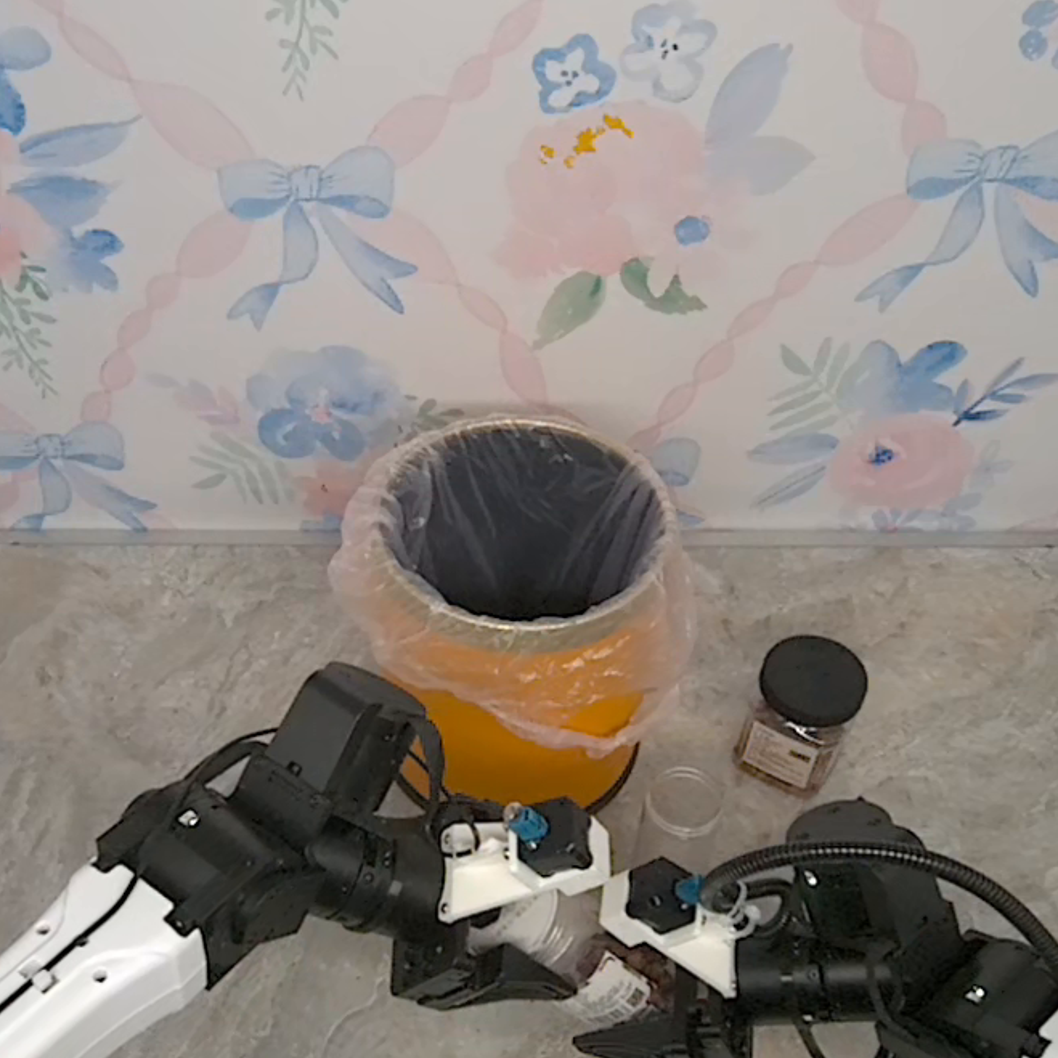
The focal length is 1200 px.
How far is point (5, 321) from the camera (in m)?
1.075
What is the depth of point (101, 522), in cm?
125.7
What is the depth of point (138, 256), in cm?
102.3
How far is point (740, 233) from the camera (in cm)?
101.5
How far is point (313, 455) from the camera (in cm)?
119.1
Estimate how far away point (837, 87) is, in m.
0.919
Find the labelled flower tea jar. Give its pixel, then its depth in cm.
(813, 679), 99.2 cm
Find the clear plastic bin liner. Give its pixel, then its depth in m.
(476, 559), 1.029 m
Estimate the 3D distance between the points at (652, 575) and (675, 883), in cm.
27.2
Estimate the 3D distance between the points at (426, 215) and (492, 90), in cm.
11.5
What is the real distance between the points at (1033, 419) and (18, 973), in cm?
105.9
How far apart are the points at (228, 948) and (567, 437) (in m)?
0.549
